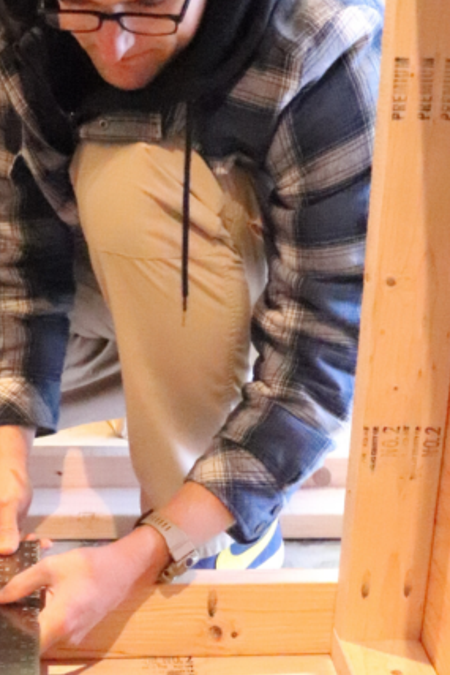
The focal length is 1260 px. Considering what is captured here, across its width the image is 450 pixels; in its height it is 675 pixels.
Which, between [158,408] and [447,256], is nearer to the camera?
[447,256]

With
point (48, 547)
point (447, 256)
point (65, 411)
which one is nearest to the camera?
point (447, 256)

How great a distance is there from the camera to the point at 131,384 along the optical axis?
1.63m

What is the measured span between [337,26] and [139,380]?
486 millimetres

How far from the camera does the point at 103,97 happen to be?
1505 mm

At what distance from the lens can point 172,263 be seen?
5.15ft

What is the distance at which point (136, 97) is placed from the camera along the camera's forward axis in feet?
4.81

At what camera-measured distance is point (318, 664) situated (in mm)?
1458

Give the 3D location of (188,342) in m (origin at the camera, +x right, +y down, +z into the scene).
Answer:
(-0.05, 0.01, 1.60)

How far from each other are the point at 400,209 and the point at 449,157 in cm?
7

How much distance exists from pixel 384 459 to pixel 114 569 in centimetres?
32

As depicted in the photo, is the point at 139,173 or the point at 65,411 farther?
the point at 65,411

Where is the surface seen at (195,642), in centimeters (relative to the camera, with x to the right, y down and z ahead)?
(-3, 36, 145)

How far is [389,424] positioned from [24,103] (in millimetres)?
566

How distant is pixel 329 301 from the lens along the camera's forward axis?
1.47m

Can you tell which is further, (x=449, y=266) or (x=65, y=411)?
(x=65, y=411)

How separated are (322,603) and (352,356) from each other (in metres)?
0.29

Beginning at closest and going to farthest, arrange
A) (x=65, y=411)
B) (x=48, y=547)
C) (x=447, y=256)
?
(x=447, y=256) < (x=48, y=547) < (x=65, y=411)

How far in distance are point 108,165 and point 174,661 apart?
0.59 meters

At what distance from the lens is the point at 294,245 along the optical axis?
1.48 metres

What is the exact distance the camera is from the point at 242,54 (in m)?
1.38

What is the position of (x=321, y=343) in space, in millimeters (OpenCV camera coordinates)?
(109, 9, 1461)

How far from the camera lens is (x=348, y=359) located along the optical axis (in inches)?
58.2
